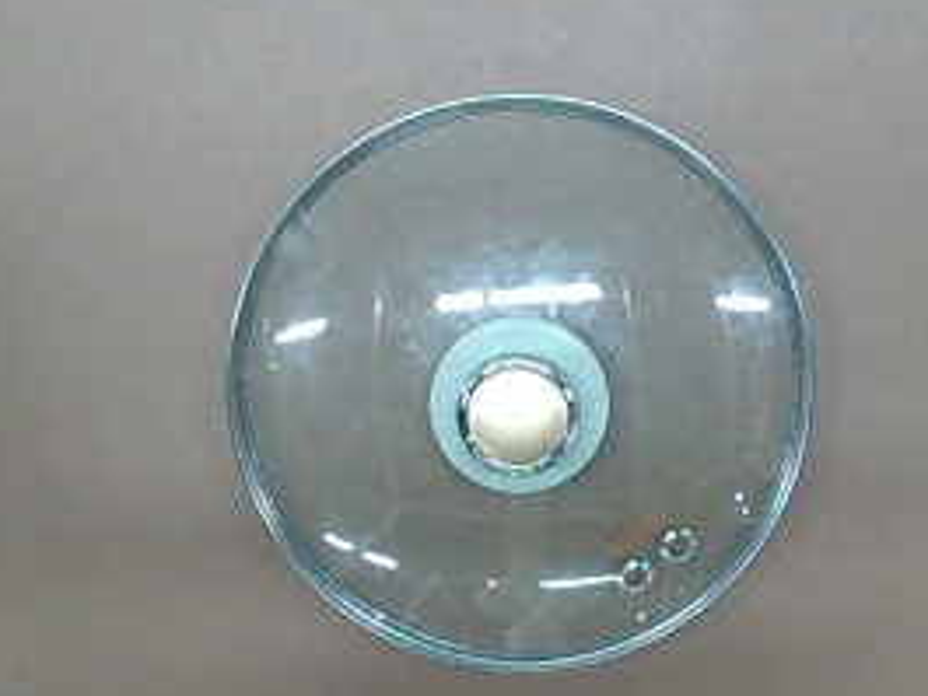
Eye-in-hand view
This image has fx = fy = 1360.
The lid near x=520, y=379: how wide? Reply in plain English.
To fit around the lid near x=520, y=379, the fingers should spread 23.9 centimeters.
